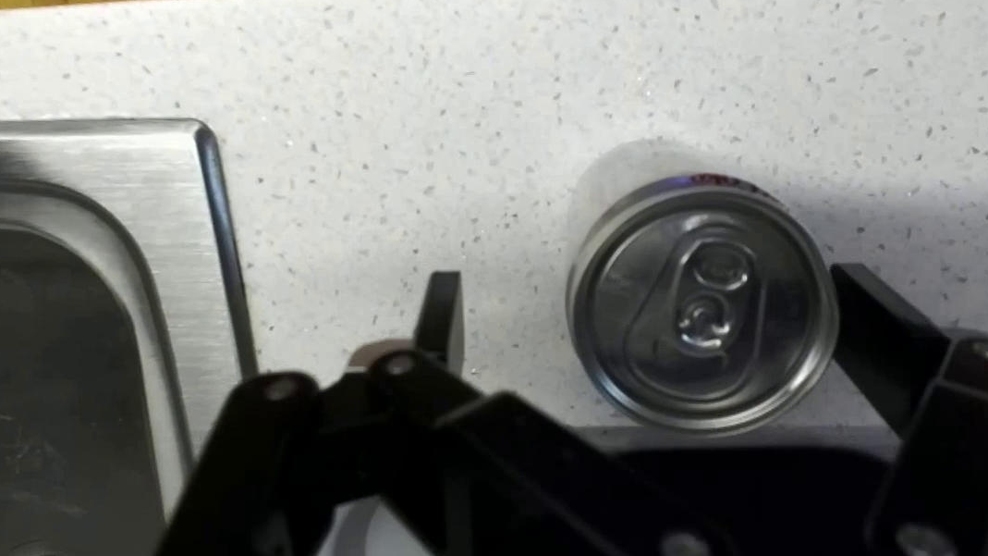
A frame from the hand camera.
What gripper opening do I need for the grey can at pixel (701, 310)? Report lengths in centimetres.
5.5 centimetres

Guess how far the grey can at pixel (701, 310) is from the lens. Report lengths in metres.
0.141 metres

